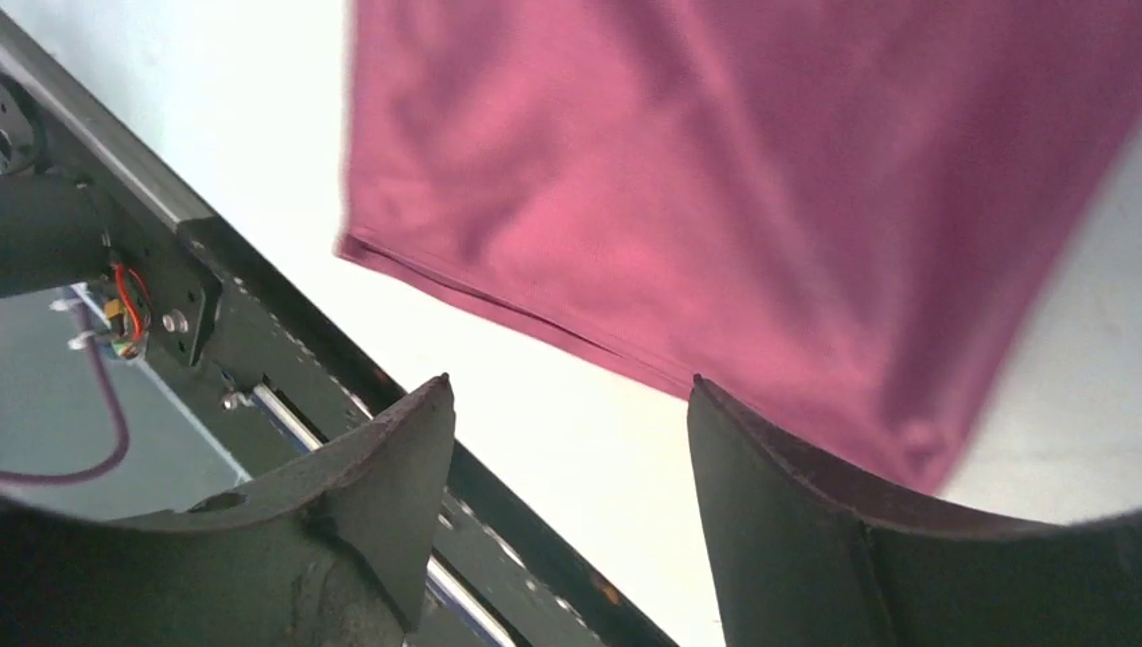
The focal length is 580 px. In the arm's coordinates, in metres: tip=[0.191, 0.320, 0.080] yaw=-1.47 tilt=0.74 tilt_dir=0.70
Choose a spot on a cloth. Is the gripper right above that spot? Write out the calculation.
Cloth: at (750, 192)
Where the gripper would land: (654, 324)
Gap right in the image ≈ 0.030 m
Gap up in the image ≈ 0.046 m
Image right, in the arm's axes = (cos(yaw), sin(yaw)) = (cos(-1.47), sin(-1.47)) = (0.101, -0.995)
Image up, in the arm's axes = (-sin(yaw), cos(yaw)) = (0.995, 0.101)
Move = gap right × image right + gap up × image up = 0.030 × (0.101, -0.995) + 0.046 × (0.995, 0.101) = (0.049, -0.025) m
Goal = tip + move = (0.191, 0.320) + (0.049, -0.025) = (0.240, 0.295) m
Distance to move = √(0.049² + (-0.025)²) = 0.055 m
Lined up (within 0.02 m)? 0.055 ≥ 0.02, so no
